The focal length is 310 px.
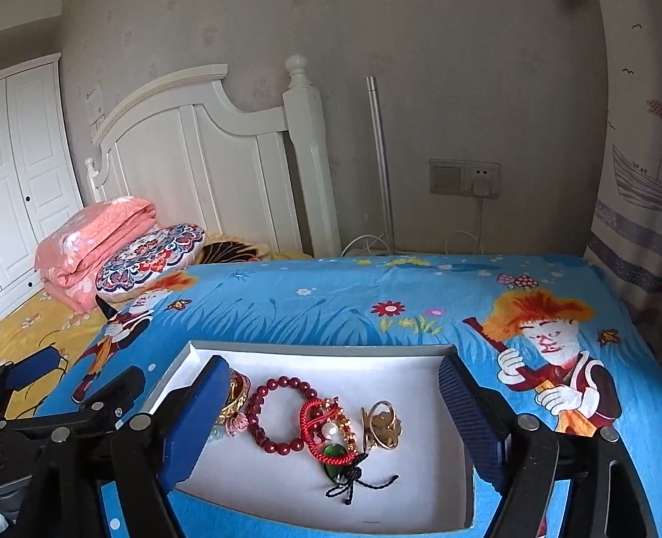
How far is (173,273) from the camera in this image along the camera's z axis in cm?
57.1

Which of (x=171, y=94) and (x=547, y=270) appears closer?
(x=547, y=270)

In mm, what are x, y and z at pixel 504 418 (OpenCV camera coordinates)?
(50, 43, 72)

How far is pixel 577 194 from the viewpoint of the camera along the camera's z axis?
55.8 cm

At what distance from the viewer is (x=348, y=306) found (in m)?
0.407

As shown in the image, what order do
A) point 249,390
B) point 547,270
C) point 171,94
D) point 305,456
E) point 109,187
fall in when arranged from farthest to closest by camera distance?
1. point 109,187
2. point 171,94
3. point 547,270
4. point 249,390
5. point 305,456

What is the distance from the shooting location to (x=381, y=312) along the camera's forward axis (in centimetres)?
38.3

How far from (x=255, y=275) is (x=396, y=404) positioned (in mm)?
332

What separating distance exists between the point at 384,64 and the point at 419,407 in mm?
737

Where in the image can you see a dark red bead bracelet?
(282, 417)

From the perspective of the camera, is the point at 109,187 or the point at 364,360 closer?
the point at 364,360

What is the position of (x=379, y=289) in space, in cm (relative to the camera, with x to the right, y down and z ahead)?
(6.8, 2.8, 43.1)

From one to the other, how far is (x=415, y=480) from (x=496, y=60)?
0.783 m

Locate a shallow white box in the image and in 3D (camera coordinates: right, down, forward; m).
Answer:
(412, 500), at (0.059, 0.167, 0.172)

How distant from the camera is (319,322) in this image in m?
0.385

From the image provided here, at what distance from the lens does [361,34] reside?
0.612 meters

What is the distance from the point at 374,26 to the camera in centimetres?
59.0

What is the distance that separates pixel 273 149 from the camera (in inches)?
32.41

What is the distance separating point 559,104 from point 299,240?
821 mm
